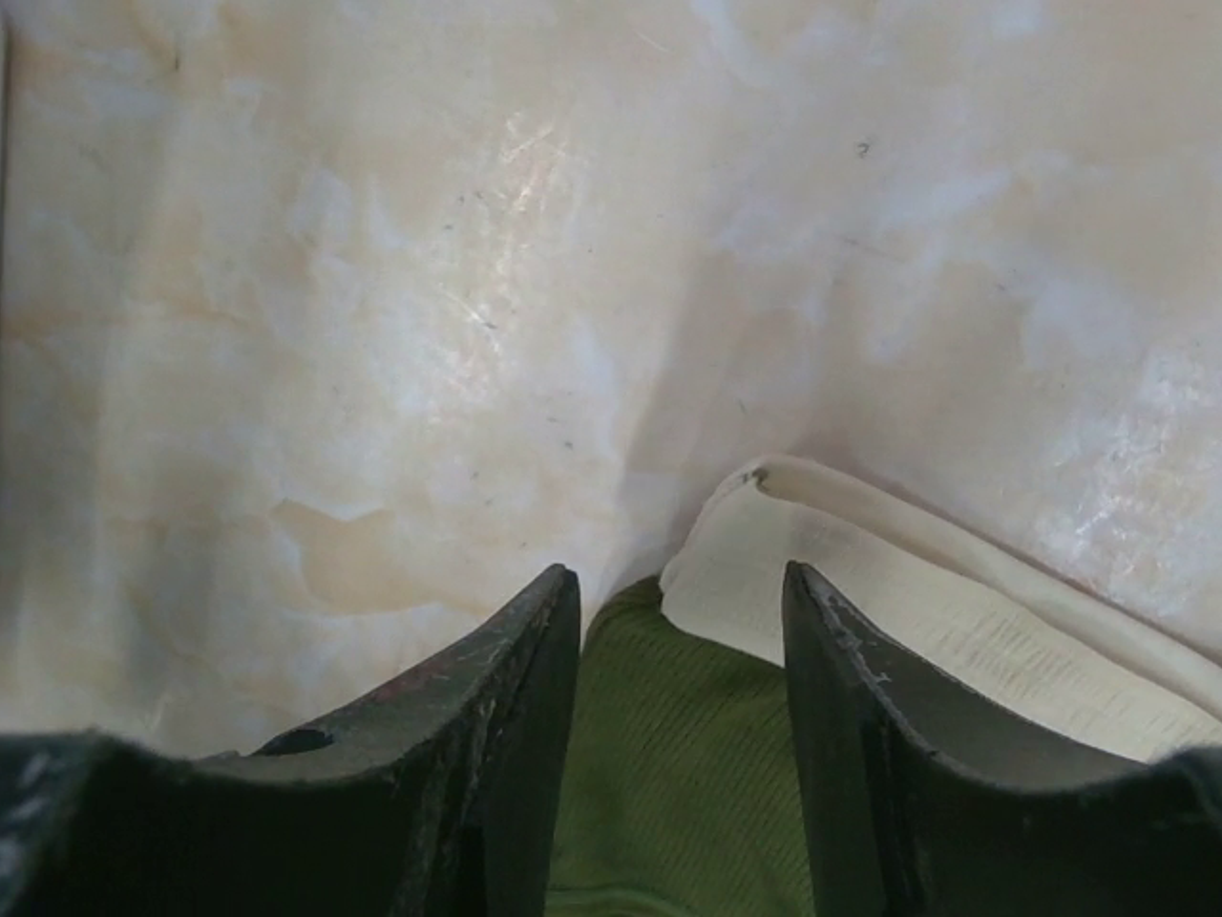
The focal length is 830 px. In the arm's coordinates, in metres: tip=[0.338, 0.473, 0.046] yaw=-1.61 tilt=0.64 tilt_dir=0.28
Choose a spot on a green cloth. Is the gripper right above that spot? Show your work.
Green cloth: at (676, 816)
Spot straight below the gripper: (706, 540)
Error right in the picture ≈ -0.007 m
Error up in the picture ≈ -0.070 m
Picture right, in the arm's axes = (cos(yaw), sin(yaw)) = (cos(-1.61), sin(-1.61)) = (-0.039, -0.999)
Picture up, in the arm's axes = (-sin(yaw), cos(yaw)) = (0.999, -0.039)
Move = error right × picture right + error up × picture up = -0.007 × (-0.039, -0.999) + (-0.070) × (0.999, -0.039) = (-0.070, 0.010) m
New position = tip + move = (0.338, 0.473) + (-0.070, 0.010) = (0.268, 0.483) m
Distance to move = √((-0.070)² + 0.010²) = 0.071 m
Lined up (within 0.02 m)? 0.071 ≥ 0.02, so no
